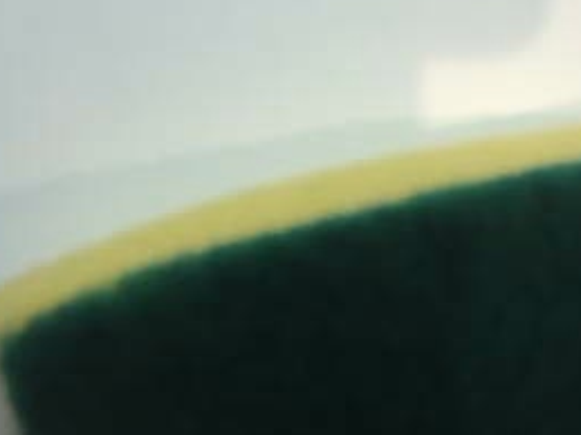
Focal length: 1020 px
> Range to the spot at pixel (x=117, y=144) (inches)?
4.1 in
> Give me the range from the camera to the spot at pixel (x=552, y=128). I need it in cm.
11.6 cm
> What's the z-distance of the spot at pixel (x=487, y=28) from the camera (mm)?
113 mm
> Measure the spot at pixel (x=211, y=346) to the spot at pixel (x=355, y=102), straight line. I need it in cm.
3.8 cm
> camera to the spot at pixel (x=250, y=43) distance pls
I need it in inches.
4.2 in
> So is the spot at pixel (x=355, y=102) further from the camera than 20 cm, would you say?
Nope
